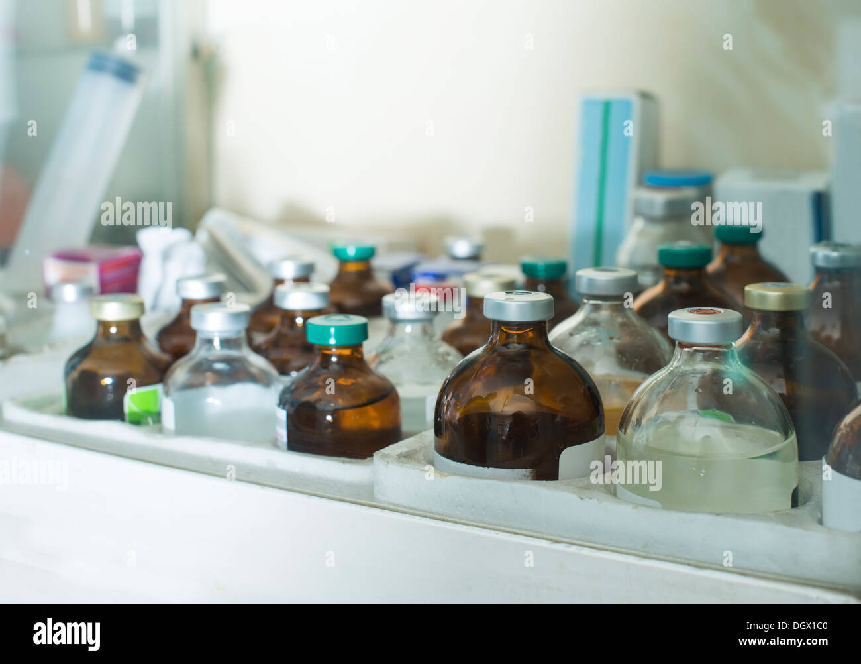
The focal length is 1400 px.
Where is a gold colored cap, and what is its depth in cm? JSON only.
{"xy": [777, 296], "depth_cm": 44.5}
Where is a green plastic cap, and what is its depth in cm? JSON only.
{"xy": [336, 330], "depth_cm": 46.7}
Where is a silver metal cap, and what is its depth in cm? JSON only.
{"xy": [705, 325], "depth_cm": 41.2}
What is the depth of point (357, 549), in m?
0.452
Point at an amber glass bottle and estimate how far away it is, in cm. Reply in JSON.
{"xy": [518, 402], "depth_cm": 43.0}
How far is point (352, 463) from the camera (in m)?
0.469
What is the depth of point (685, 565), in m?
0.408
